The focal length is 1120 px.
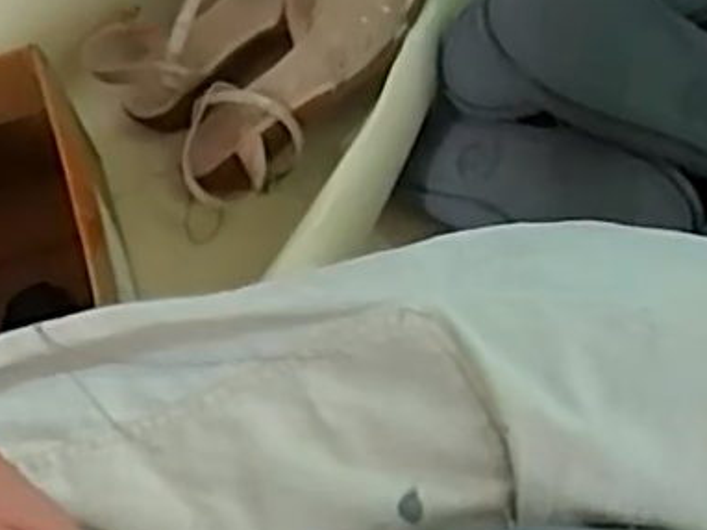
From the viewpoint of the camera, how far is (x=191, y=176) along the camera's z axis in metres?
0.86

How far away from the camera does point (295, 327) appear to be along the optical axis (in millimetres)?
349

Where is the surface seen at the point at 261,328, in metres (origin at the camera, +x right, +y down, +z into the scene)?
(-0.029, 0.020, 0.353)

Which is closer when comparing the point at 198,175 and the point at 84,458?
the point at 84,458

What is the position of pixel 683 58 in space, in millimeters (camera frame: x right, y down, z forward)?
(214, -134, 715)

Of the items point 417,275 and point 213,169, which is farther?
point 213,169

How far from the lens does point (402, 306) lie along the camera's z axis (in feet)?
1.11

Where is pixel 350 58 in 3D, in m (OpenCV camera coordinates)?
(-0.002, -0.150, 0.809)

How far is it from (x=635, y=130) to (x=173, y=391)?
1.591ft

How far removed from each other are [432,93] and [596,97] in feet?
0.49

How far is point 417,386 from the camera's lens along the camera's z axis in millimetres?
338

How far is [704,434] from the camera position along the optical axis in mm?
341

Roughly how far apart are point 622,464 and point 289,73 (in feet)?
1.80

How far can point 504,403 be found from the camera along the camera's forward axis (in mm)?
329

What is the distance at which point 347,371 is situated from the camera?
1.122 ft

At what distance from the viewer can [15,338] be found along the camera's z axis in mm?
374

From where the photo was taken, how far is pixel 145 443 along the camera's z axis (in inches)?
13.50

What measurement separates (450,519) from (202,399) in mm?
85

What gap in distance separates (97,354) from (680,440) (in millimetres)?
186

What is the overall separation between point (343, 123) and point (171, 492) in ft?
1.77
